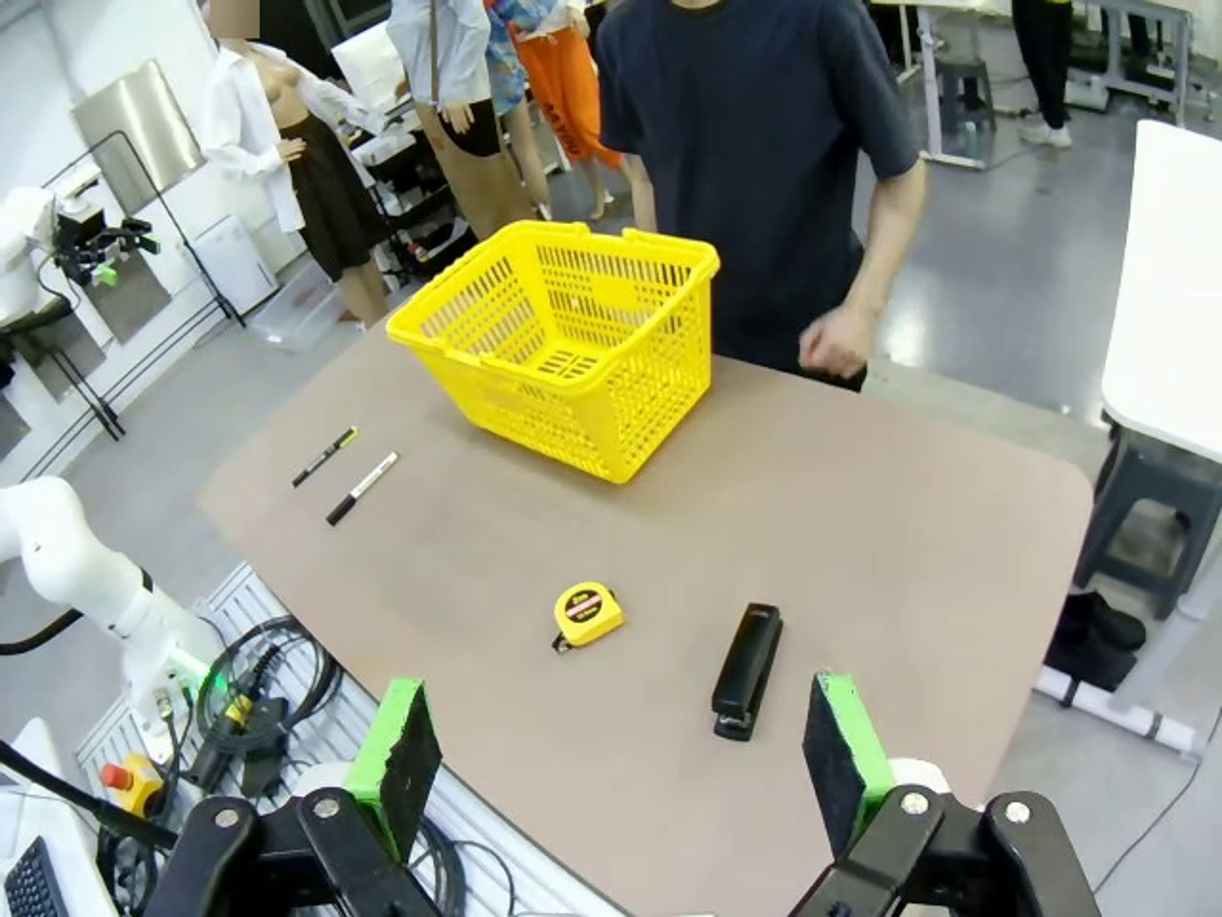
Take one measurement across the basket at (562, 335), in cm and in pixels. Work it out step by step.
True size ≈ 27.6 cm
Edge pixels: (513, 441), (597, 236)
Size in pixels = sqrt((597 - 513)^2 + (441 - 236)^2) = 222 px
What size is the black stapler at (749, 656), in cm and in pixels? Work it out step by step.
True size ≈ 11.9 cm
Edge pixels: (726, 736), (764, 605)
Size in pixels = sqrt((764 - 726)^2 + (736 - 605)^2) = 136 px
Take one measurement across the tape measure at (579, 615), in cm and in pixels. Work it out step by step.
True size ≈ 5.9 cm
Edge pixels: (559, 626), (614, 598)
Size in pixels = sqrt((614 - 559)^2 + (626 - 598)^2) = 62 px
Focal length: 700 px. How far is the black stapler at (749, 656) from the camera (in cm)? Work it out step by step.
Distance = focal length * true size / size in pixels = 700 * 11.9 / 136 = 61.2 cm
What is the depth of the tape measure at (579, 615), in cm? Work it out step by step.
Distance = focal length * true size / size in pixels = 700 * 5.9 / 62 = 66.6 cm
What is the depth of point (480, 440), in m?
0.920
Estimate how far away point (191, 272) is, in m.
3.542
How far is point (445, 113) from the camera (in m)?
1.917
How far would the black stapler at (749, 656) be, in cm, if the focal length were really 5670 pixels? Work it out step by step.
Distance = focal length * true size / size in pixels = 5670 * 11.9 / 136 = 496.1 cm
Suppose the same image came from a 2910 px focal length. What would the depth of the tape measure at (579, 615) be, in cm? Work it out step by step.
Distance = focal length * true size / size in pixels = 2910 * 5.9 / 62 = 276.9 cm
